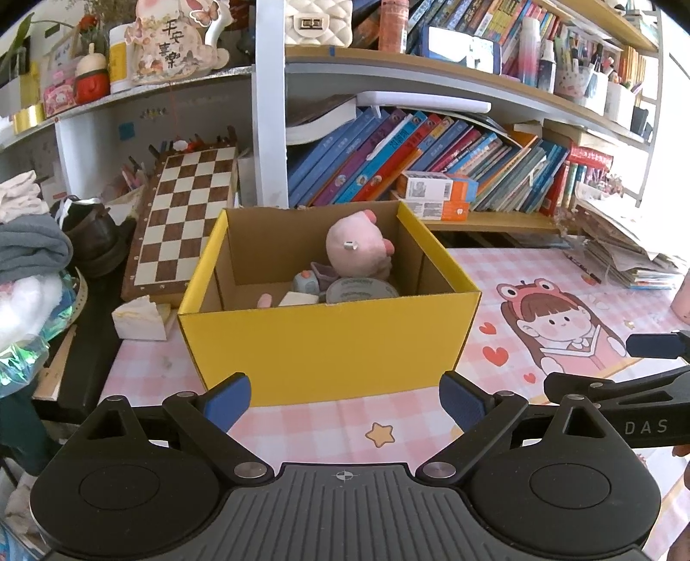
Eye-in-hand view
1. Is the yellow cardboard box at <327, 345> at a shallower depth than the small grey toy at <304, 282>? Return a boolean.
true
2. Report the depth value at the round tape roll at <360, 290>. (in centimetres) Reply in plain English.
The round tape roll at <360, 290> appears at a camera distance of 38.7 cm.
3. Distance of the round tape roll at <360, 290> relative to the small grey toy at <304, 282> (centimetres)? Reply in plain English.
The distance from the small grey toy at <304, 282> to the round tape roll at <360, 290> is 6.8 cm.
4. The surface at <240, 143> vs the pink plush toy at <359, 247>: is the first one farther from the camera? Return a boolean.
true
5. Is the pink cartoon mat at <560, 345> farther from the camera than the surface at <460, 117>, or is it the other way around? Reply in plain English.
Between the pink cartoon mat at <560, 345> and the surface at <460, 117>, the object deeper in the scene is the surface at <460, 117>.
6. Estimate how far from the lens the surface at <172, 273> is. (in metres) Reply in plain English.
The surface at <172, 273> sits 0.368 m from the camera.
